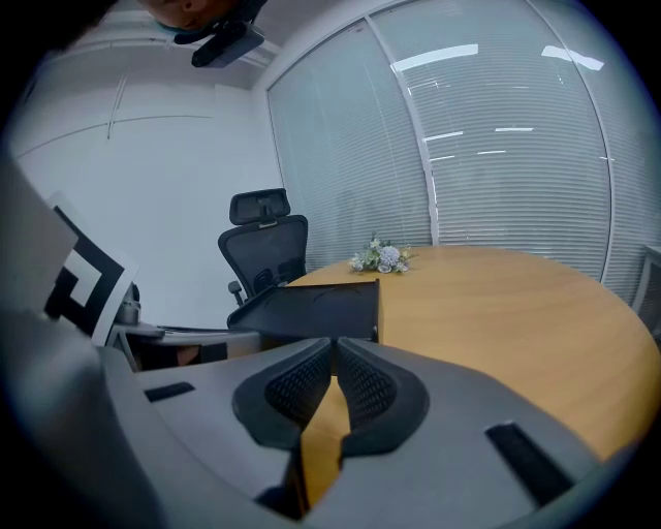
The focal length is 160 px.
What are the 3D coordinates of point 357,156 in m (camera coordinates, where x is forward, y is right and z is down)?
(0.783, 0.135, -0.604)

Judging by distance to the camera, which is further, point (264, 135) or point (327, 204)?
point (264, 135)

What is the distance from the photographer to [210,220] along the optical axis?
94.2cm

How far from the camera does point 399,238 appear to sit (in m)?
0.807

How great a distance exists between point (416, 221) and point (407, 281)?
489 millimetres

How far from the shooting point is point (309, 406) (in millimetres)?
77

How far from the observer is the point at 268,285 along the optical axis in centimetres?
87.5

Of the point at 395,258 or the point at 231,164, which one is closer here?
the point at 395,258

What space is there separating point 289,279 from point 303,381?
2.918 ft

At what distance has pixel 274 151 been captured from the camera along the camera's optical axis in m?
1.108

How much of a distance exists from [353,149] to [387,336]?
0.948 m

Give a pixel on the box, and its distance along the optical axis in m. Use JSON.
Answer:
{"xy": [310, 308], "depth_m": 0.224}

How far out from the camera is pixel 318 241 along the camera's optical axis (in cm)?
115.6

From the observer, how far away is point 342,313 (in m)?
0.196

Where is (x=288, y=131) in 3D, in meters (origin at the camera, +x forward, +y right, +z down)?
(0.974, -0.350, -1.014)

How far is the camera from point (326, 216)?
1.039 meters

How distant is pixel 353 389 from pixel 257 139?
69.13 inches
